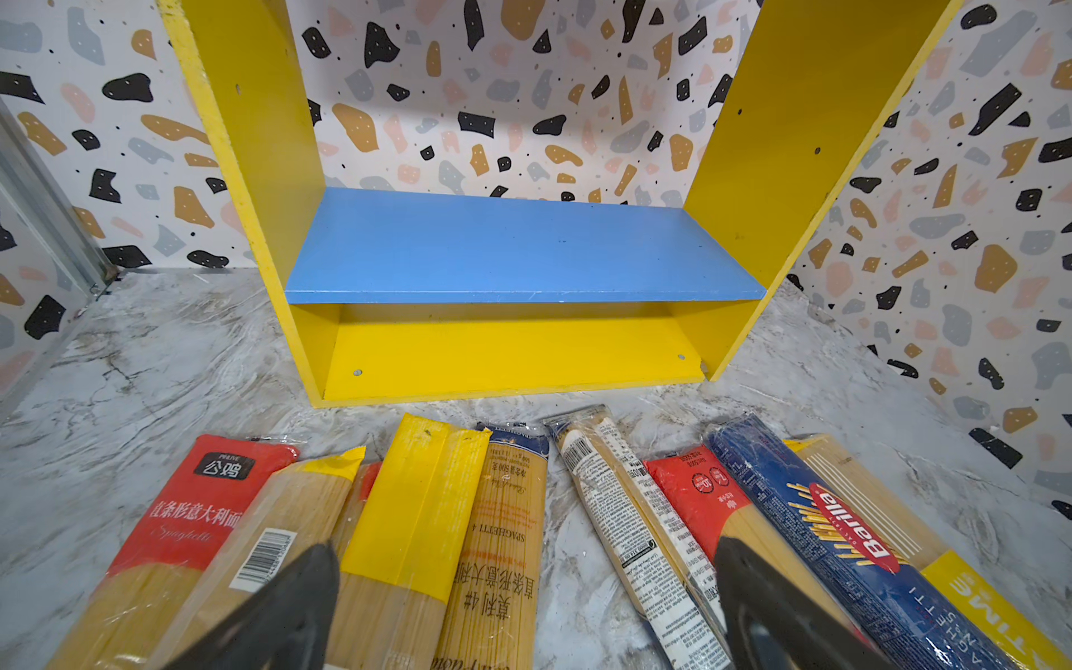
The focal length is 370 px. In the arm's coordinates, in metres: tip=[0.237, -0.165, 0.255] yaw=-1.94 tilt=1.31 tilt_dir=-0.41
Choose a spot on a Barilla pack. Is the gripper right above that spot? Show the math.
Barilla pack: pixel (906, 615)
Spot straight below the gripper: below the picture
Error right in the picture ≈ 0.346 m
Error up in the picture ≈ 0.054 m
Picture right, in the arm's axes = (cos(yaw), sin(yaw)) = (cos(-1.94), sin(-1.94)) = (-0.361, -0.933)
Picture up, in the arm's axes = (-sin(yaw), cos(yaw)) = (0.933, -0.361)
Move = error right · picture right + error up · picture up = 0.346 · (-0.361, -0.933) + 0.054 · (0.933, -0.361) = (-0.075, -0.342) m
Goal = tip + move = (0.237, -0.165) + (-0.075, -0.342) = (0.162, -0.507) m
Distance to move = √((-0.075)² + (-0.342)²) = 0.350 m
Lined up (within 0.02 m)? 0.350 ≥ 0.02, so no
